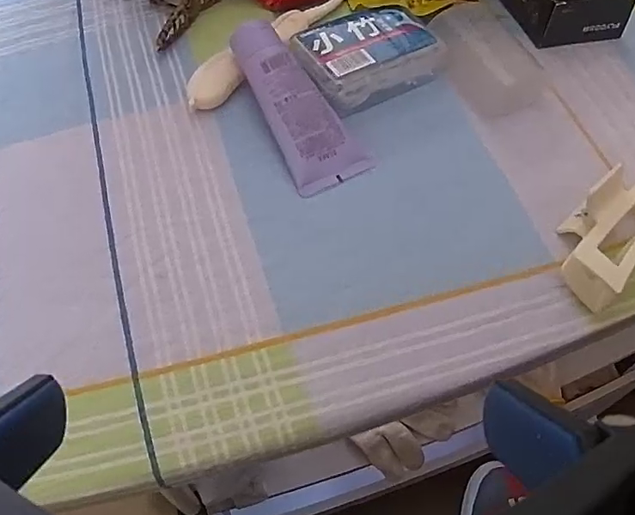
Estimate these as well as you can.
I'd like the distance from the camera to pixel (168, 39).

The depth is 40.5 centimetres.

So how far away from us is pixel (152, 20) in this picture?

42.5 centimetres or so.

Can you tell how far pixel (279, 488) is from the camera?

It's roughly 64.1 centimetres from the lens.

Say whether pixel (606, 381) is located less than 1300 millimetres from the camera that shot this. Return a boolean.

true

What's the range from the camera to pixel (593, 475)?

7.9 centimetres from the camera.

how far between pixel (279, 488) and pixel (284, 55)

Around 46.0 centimetres, point to point.

